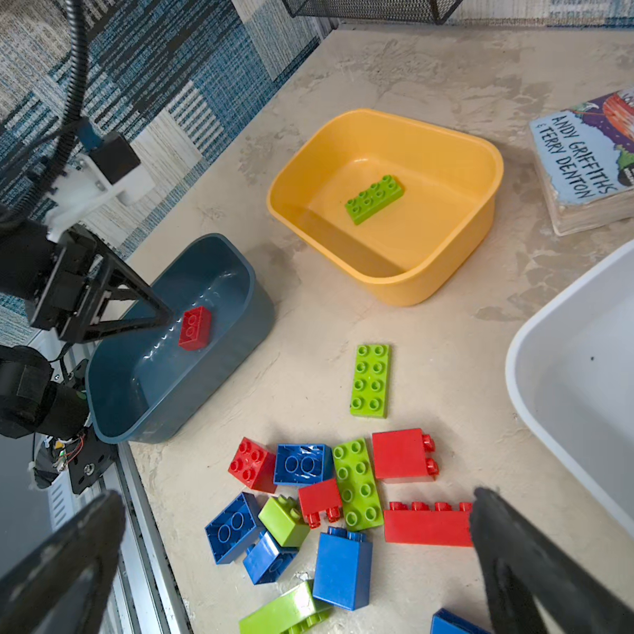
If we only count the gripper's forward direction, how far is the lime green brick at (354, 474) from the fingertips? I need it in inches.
5.8 in forward.
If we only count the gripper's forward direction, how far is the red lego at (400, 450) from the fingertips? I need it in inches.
5.6 in forward.
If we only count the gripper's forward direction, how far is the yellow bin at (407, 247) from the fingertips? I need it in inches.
12.7 in forward.
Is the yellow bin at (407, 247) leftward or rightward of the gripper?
Hmm, right.
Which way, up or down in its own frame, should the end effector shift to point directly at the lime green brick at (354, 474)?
Go down.
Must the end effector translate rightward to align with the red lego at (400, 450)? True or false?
true
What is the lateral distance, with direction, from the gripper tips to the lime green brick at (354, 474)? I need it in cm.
About 4.5 cm right, I think.
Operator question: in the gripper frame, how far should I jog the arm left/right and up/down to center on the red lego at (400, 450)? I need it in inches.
Shift 3.1 in right and 4.9 in down.
